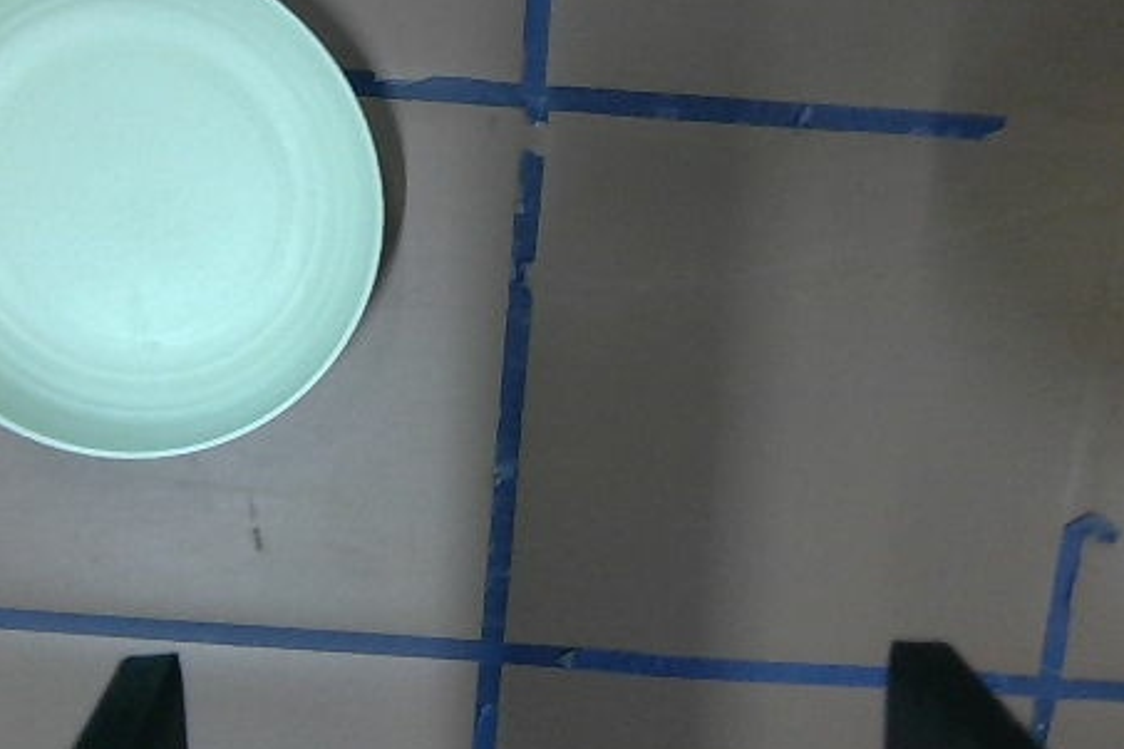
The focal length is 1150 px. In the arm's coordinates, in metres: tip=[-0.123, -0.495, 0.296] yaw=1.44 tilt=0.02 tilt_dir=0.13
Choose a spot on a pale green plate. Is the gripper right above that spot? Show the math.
Pale green plate: at (120, 184)
Going straight down, the gripper lands at: (470, 307)
Error right in the image ≈ -0.139 m
Error up in the image ≈ 0.053 m
Image right, in the arm's axes = (cos(yaw), sin(yaw)) = (cos(1.44), sin(1.44)) = (0.130, 0.991)
Image up, in the arm's axes = (-sin(yaw), cos(yaw)) = (-0.991, 0.130)
Move = error right · image right + error up · image up = -0.139 · (0.130, 0.991) + 0.053 · (-0.991, 0.130) = (-0.071, -0.131) m
Goal = tip + move = (-0.123, -0.495) + (-0.071, -0.131) = (-0.194, -0.626) m
Length of the move = √((-0.071)² + (-0.131)²) = 0.149 m
Lined up (within 0.02 m)? 0.149 ≥ 0.02, so no
